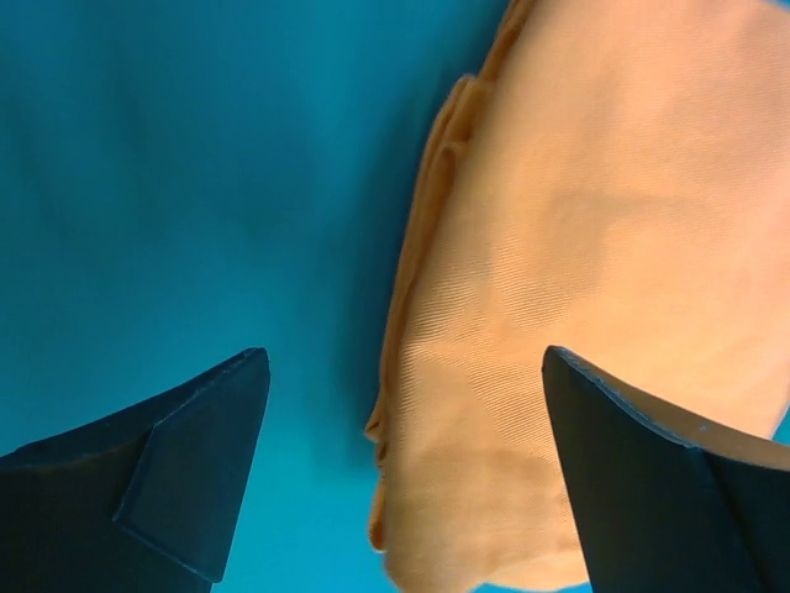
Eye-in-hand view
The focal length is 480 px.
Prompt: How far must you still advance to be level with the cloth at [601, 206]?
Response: 8.2 cm.

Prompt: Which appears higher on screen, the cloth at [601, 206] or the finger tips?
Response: The cloth at [601, 206].

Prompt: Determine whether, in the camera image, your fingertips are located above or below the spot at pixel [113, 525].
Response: Above.

